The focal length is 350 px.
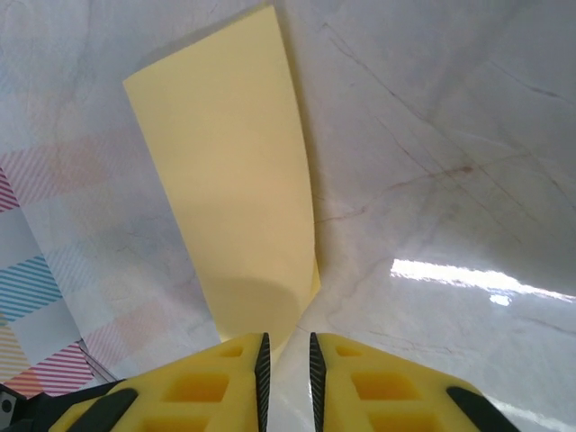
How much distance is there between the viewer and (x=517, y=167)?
8.5cm

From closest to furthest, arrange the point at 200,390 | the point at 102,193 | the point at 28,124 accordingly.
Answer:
1. the point at 200,390
2. the point at 102,193
3. the point at 28,124

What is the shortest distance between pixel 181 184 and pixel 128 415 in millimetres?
142

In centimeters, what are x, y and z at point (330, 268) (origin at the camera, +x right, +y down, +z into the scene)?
(1.9, 2.0, 14.0)

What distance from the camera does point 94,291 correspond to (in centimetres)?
41.2

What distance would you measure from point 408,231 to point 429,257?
0.034 ft

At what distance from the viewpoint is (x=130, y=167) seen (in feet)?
0.744

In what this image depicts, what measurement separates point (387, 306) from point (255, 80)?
0.313 feet

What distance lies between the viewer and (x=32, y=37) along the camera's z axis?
0.832ft

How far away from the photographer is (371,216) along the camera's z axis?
11.8 centimetres

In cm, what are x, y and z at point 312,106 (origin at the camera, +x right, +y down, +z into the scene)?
(1.0, -3.7, 11.8)

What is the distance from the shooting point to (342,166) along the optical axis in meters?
0.119

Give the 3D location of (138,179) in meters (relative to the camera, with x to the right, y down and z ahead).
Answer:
(-0.093, -0.024, 0.225)

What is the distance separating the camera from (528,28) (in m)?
0.074

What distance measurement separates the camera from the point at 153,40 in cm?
16.1

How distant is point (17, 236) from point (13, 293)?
9.4cm

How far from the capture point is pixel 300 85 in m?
0.118

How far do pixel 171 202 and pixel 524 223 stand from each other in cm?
16.7

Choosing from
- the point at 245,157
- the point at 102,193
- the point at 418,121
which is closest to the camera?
the point at 418,121

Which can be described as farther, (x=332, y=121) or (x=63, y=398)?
(x=63, y=398)

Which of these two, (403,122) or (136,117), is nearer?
(403,122)

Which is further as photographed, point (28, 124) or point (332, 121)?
point (28, 124)

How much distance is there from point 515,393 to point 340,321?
0.063 meters
